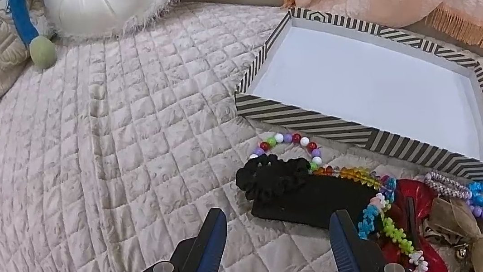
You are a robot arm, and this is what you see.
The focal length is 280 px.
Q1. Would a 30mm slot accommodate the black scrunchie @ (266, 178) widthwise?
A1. No.

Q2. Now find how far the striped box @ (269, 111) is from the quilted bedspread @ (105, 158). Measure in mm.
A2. 193mm.

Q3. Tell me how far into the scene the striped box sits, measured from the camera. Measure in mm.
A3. 290mm.

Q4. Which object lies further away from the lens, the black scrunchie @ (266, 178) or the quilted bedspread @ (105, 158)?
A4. The quilted bedspread.

